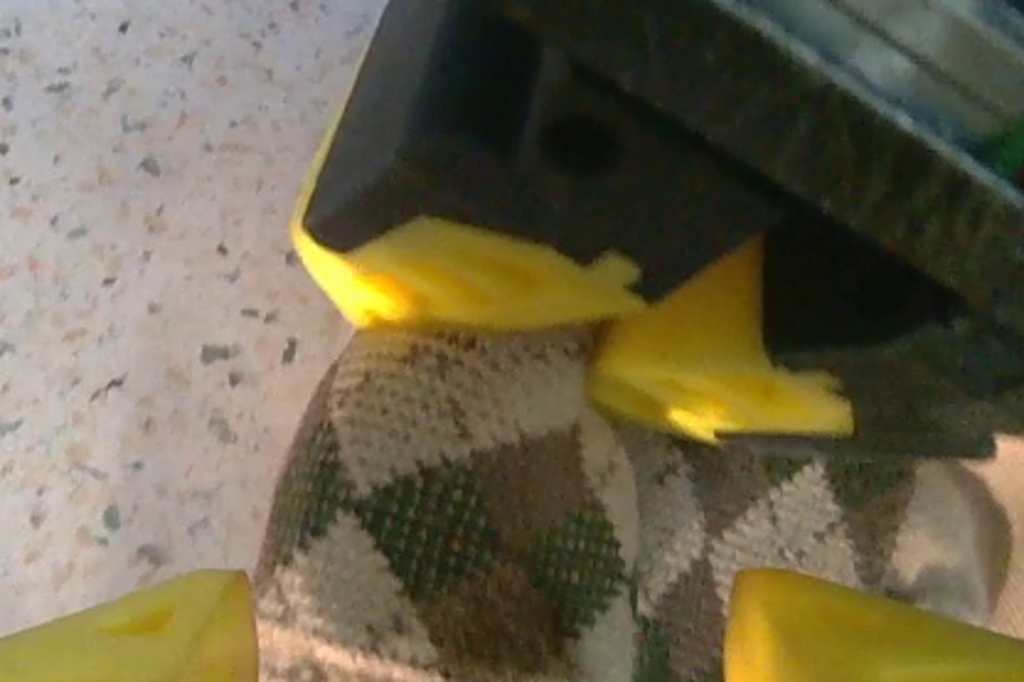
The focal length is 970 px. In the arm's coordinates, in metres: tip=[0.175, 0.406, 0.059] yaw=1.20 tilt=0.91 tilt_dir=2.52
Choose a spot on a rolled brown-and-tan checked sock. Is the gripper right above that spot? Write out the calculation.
Rolled brown-and-tan checked sock: pixel (478, 574)
Spot straight below the gripper: (479, 624)
Offset right in the picture ~ 0.000 m
Offset up in the picture ~ 0.005 m
Picture right, in the arm's axes = (cos(yaw), sin(yaw)) = (cos(1.20), sin(1.20)) = (0.362, 0.932)
Picture up, in the arm's axes = (-sin(yaw), cos(yaw)) = (-0.932, 0.362)
Move = offset right * picture right + offset up * picture up = 0.000 * (0.362, 0.932) + 0.005 * (-0.932, 0.362) = (-0.005, 0.002) m
Target = tip + move = (0.175, 0.406) + (-0.005, 0.002) = (0.170, 0.408) m
Length of the move = sqrt((-0.005)**2 + 0.002**2) = 0.005 m
Lined up (within 0.02 m)? 0.005 < 0.02, so yes
